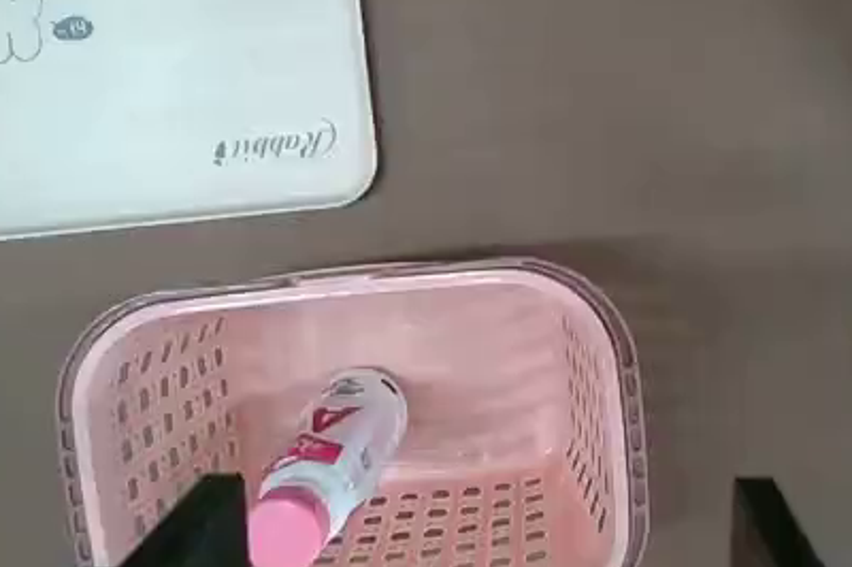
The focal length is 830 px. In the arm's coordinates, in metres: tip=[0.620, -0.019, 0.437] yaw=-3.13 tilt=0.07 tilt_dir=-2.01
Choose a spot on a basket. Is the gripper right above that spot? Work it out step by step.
Basket: pixel (614, 423)
Spot straight below the gripper: (514, 288)
Gap right in the picture ≈ 0.051 m
Gap up in the picture ≈ -0.071 m
Picture right, in the arm's axes = (cos(yaw), sin(yaw)) = (cos(-3.13), sin(-3.13)) = (-1.000, -0.012)
Picture up, in the arm's axes = (-sin(yaw), cos(yaw)) = (0.012, -1.000)
Move = gap right × picture right + gap up × picture up = 0.051 × (-1.000, -0.012) + (-0.071) × (0.012, -1.000) = (-0.052, 0.070) m
Goal = tip + move = (0.620, -0.019) + (-0.052, 0.070) = (0.568, 0.051) m
Length of the move = √((-0.052)² + 0.070²) = 0.087 m
Lined up (within 0.02 m)? 0.087 ≥ 0.02, so no
